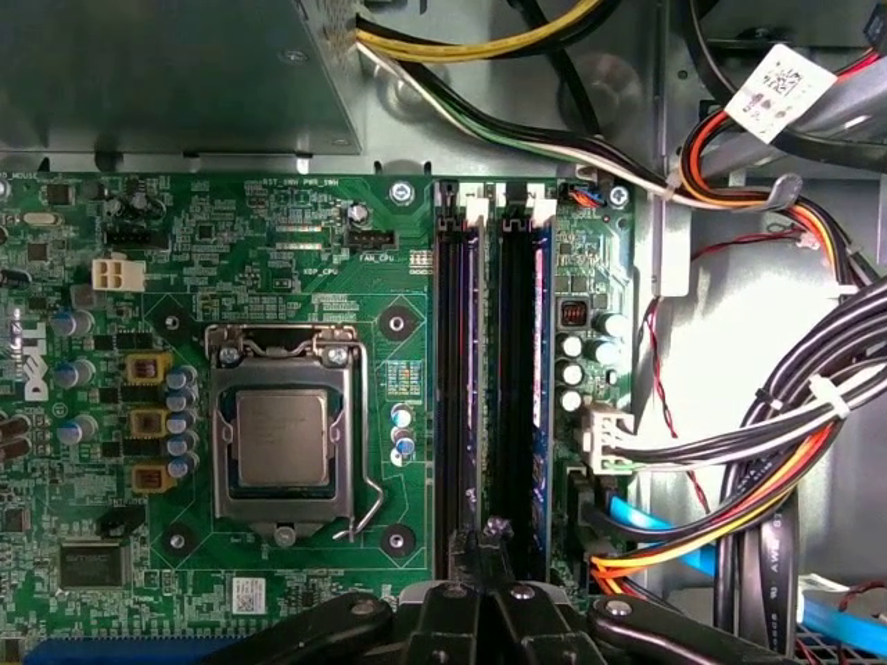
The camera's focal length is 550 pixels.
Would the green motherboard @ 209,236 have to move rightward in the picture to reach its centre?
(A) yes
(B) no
(A) yes
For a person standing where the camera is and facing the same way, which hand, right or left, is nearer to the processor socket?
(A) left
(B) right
(A) left
